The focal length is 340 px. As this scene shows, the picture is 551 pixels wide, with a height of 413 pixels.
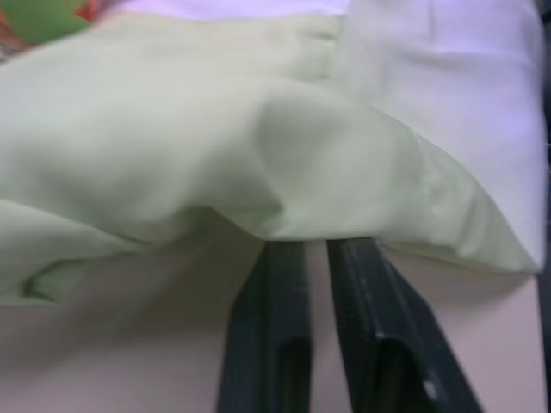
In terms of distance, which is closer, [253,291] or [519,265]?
[253,291]

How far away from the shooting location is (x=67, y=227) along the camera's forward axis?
0.224ft

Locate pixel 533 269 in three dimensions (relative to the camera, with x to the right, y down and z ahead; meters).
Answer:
(0.084, 0.020, 0.110)

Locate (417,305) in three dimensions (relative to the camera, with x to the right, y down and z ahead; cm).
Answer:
(2.7, 1.9, 6.5)

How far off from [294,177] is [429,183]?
0.139 feet

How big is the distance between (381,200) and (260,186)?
29mm

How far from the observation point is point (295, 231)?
0.231 feet

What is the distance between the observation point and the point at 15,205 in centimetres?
6.8

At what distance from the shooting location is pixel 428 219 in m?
0.089

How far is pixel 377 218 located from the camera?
0.248 feet

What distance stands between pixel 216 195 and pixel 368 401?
0.164 feet

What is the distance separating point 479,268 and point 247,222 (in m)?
0.085

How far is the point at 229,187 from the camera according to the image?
67mm

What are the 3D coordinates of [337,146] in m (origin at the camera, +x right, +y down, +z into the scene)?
(0.014, -0.014, 0.077)

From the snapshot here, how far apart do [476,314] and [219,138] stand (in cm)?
10.1

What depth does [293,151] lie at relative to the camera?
0.073 m

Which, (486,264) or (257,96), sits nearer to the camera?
(257,96)

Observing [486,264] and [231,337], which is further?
[486,264]

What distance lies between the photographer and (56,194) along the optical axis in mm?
68

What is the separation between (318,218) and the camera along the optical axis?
0.072m
